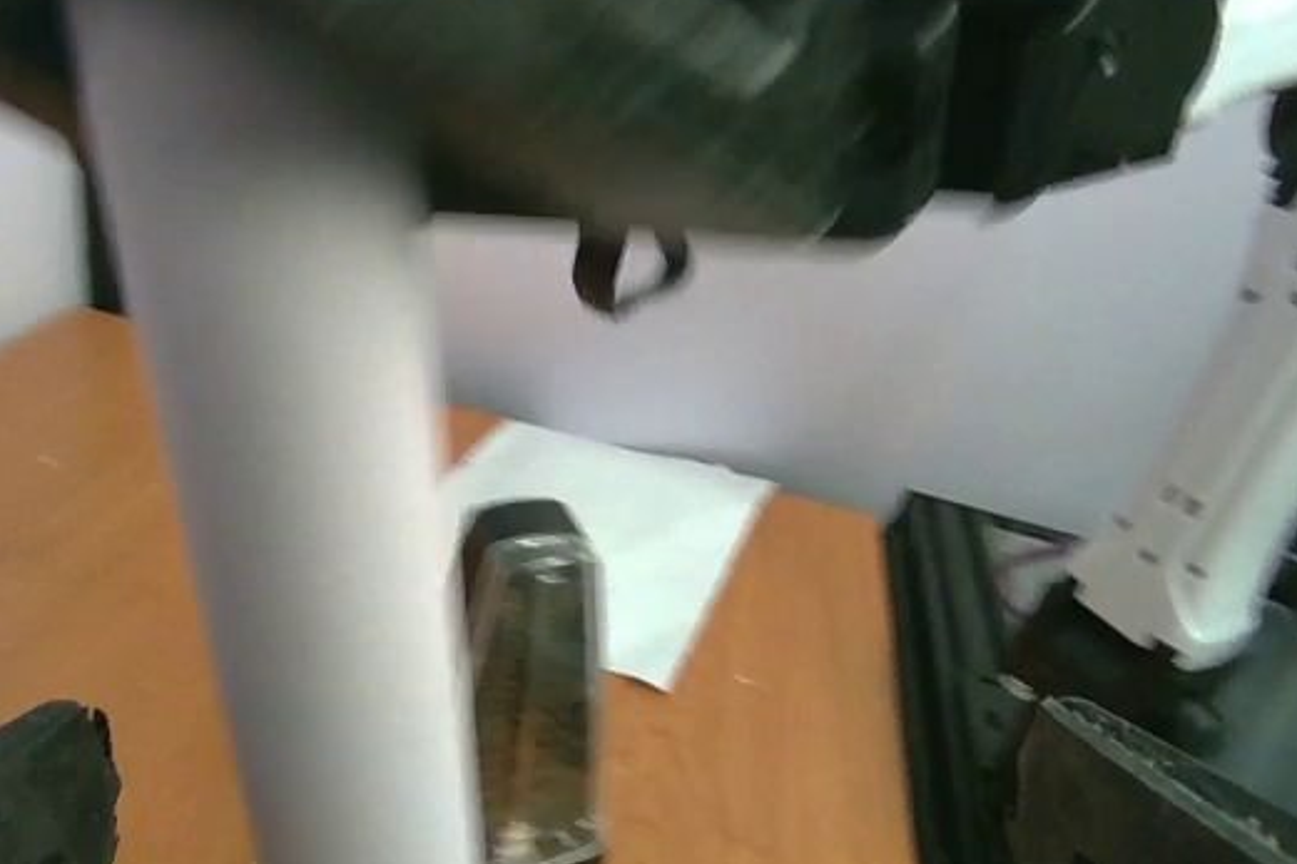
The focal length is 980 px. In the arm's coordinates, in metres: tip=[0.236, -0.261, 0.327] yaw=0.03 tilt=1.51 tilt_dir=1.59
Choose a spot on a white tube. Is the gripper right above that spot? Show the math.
White tube: pixel (319, 516)
Going straight down, the gripper lands at: (561, 762)
Offset right in the image ≈ -0.022 m
Offset up in the image ≈ -0.013 m, after correcting for the viewing angle (in raw pixels, the point is above the landing spot)
Image right, in the arm's axes = (cos(yaw), sin(yaw)) = (cos(0.03), sin(0.03)) = (1.000, 0.030)
Image up, in the arm's axes = (-sin(yaw), cos(yaw)) = (-0.030, 1.000)
Move = offset right × image right + offset up × image up = -0.022 × (1.000, 0.030) + (-0.013) × (-0.030, 1.000) = (-0.022, -0.014) m
Target = tip + move = (0.236, -0.261) + (-0.022, -0.014) = (0.214, -0.275) m
Distance to move = √((-0.022)² + (-0.014)²) = 0.026 m
Lined up (within 0.02 m)? 0.026 ≥ 0.02, so no
